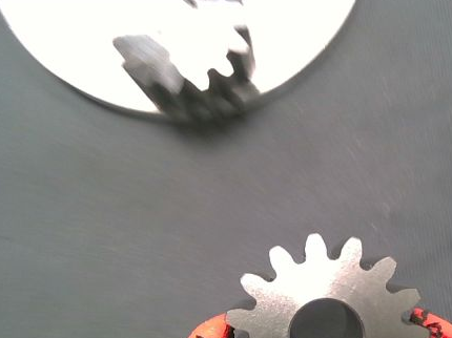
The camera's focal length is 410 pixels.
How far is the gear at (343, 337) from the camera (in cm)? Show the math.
Physical size ≈ 3.5 cm
Opposite edges: (250, 337), (427, 337)
Apparent size = 427 - 250 = 177 px
Distance from the camera = focal length · physical size / apparent size = 410 · 3.5 / 177 = 8.1 cm
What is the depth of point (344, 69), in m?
0.15
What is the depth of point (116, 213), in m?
0.14
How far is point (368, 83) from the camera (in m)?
0.14
